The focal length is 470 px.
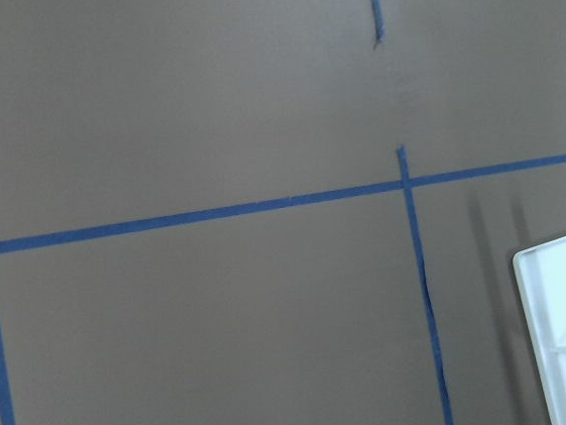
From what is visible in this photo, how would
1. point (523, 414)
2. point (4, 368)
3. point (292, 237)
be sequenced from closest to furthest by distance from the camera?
1. point (4, 368)
2. point (292, 237)
3. point (523, 414)

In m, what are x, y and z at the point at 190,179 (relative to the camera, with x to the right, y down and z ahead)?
(-0.085, -0.030, 0.431)

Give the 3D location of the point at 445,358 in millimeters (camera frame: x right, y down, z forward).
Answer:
(173, 156, 496)

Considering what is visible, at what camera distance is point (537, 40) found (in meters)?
0.581

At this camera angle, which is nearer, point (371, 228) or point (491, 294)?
point (371, 228)

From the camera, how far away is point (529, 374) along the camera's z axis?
1.729ft

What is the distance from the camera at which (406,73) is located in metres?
0.516

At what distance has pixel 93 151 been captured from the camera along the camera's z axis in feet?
1.335

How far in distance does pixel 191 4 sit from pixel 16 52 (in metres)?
0.159

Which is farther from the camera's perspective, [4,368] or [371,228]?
[371,228]

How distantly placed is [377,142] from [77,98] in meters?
0.292

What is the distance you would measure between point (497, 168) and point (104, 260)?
43.5cm

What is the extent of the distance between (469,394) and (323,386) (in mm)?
172

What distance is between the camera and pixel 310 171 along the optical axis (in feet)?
1.539

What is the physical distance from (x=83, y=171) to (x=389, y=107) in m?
0.313

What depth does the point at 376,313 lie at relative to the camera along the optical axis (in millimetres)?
476

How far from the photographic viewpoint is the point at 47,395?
1.234 ft

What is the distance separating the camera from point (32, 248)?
0.384 metres

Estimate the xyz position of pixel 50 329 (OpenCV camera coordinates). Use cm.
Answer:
(-19.1, 9.6, 38.2)

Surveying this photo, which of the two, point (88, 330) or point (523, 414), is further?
point (523, 414)

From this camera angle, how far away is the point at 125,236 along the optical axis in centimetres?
40.8

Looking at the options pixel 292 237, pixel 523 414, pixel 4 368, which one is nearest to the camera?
pixel 4 368

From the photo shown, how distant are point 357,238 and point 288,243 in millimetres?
75
